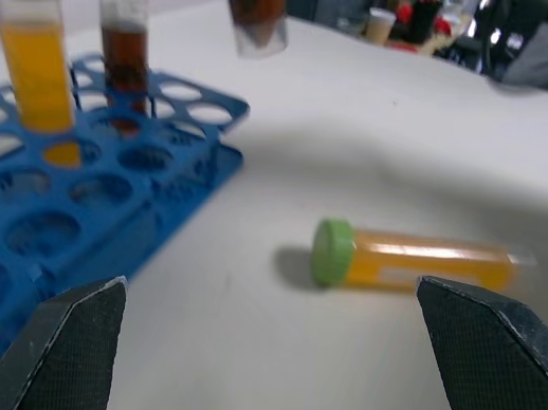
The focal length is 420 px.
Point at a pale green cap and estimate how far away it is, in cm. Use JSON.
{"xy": [333, 248], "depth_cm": 20.6}
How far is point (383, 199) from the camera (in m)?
0.290
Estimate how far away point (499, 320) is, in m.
0.070
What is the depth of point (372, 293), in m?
0.220
